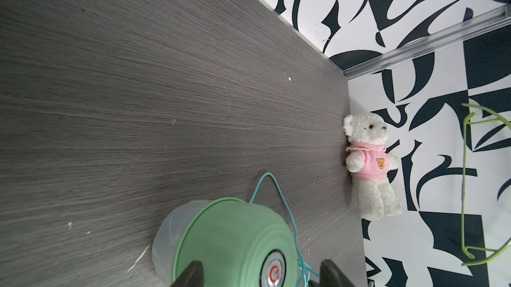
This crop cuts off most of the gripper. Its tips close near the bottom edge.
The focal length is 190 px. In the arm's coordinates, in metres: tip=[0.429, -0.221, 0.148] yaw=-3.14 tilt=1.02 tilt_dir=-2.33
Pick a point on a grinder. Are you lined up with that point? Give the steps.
Grinder: at (234, 253)
Going straight down, the gripper lands at: (228, 262)
Error right in the image ≈ 0.004 m
Error up in the image ≈ 0.004 m
Image right, in the arm's axes = (cos(yaw), sin(yaw)) = (cos(-3.14), sin(-3.14)) = (-1.000, -0.002)
Image up, in the arm's axes = (-sin(yaw), cos(yaw)) = (0.002, -1.000)
Move = error right × image right + error up × image up = 0.004 × (-1.000, -0.002) + 0.004 × (0.002, -1.000) = (-0.004, -0.004) m
New position = tip + move = (0.429, -0.221) + (-0.004, -0.004) = (0.425, -0.225) m
Length of the move = √((-0.004)² + (-0.004)²) = 0.006 m
Lined up (within 0.02 m)? 0.006 < 0.02, so yes
